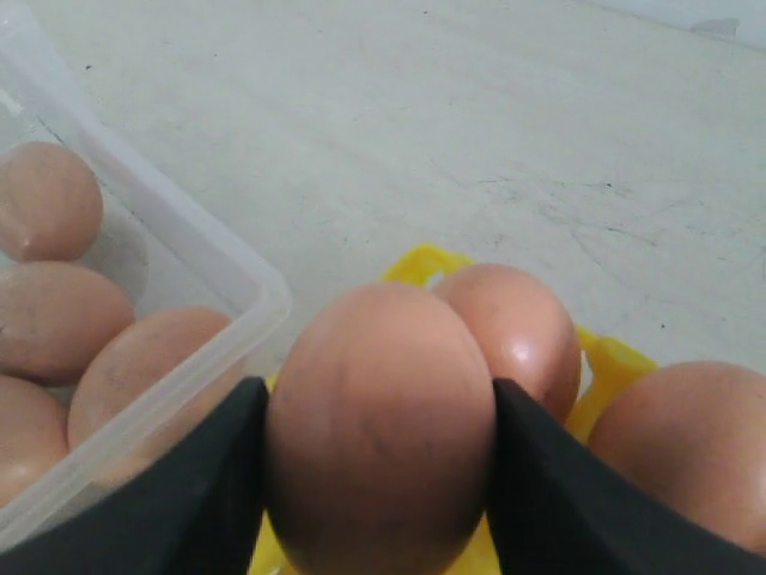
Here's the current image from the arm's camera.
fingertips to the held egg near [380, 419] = 3 centimetres
